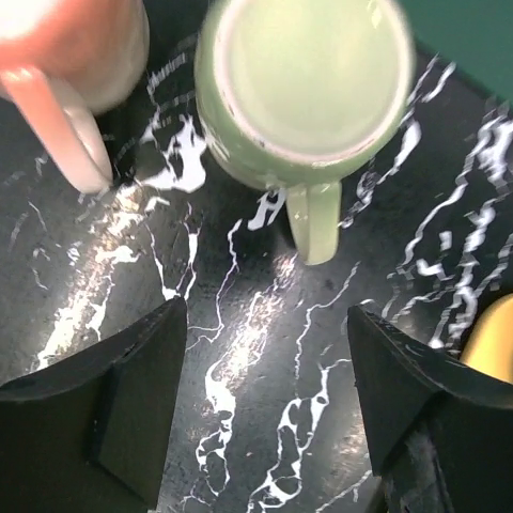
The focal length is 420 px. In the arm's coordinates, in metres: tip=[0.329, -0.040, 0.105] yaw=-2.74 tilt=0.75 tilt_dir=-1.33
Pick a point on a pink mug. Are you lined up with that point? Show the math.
Pink mug: pixel (40, 44)
Spot straight below the gripper: (247, 272)
Error right in the image ≈ -0.077 m
Error up in the image ≈ 0.090 m
Image right, in the arm's axes = (cos(yaw), sin(yaw)) = (cos(-2.74), sin(-2.74)) = (-0.920, -0.391)
Image up, in the arm's axes = (-sin(yaw), cos(yaw)) = (0.391, -0.920)
Move = error right × image right + error up × image up = -0.077 × (-0.920, -0.391) + 0.090 × (0.391, -0.920) = (0.106, -0.053) m
Goal = tip + move = (0.329, -0.040) + (0.106, -0.053) = (0.435, -0.093) m
Length of the move = √(0.106² + (-0.053)²) = 0.119 m
Lined up (within 0.02 m)? 0.119 ≥ 0.02, so no
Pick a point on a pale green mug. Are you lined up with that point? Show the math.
Pale green mug: pixel (306, 87)
Spot straight below the gripper: (247, 272)
Error right in the image ≈ 0.012 m
Error up in the image ≈ 0.081 m
Image right, in the arm's axes = (cos(yaw), sin(yaw)) = (cos(-2.74), sin(-2.74)) = (-0.920, -0.391)
Image up, in the arm's axes = (-sin(yaw), cos(yaw)) = (0.391, -0.920)
Move = error right × image right + error up × image up = 0.012 × (-0.920, -0.391) + 0.081 × (0.391, -0.920) = (0.021, -0.079) m
Goal = tip + move = (0.329, -0.040) + (0.021, -0.079) = (0.350, -0.119) m
Length of the move = √(0.021² + (-0.079)²) = 0.082 m
Lined up (within 0.02 m)? 0.082 ≥ 0.02, so no
